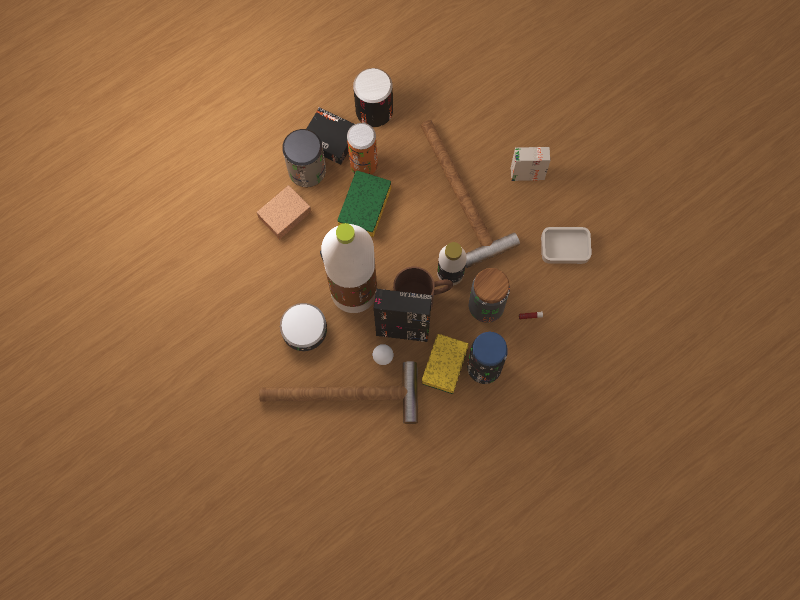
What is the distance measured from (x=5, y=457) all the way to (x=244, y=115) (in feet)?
2.580

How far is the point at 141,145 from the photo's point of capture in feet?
6.954

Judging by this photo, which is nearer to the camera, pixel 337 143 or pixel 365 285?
pixel 365 285

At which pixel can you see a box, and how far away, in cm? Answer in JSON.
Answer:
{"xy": [402, 315], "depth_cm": 185.2}

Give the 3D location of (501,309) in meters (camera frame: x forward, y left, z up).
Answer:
(1.952, -0.183, -0.017)

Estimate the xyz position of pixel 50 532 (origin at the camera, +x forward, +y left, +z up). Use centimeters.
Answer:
(190.1, 61.5, -40.9)

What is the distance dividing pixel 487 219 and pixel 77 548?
956 mm

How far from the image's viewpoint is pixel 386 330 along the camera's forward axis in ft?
6.422

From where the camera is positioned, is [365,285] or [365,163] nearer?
[365,285]

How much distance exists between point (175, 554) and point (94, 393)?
1.087 feet

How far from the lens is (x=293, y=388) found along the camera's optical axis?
1952 millimetres

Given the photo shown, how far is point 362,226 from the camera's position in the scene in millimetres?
2032

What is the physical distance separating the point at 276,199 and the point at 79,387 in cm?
50.3

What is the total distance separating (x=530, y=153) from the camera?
79.11 inches

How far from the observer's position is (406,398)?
1944mm

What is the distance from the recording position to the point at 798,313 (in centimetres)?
201.2

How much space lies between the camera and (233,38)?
7.180 ft
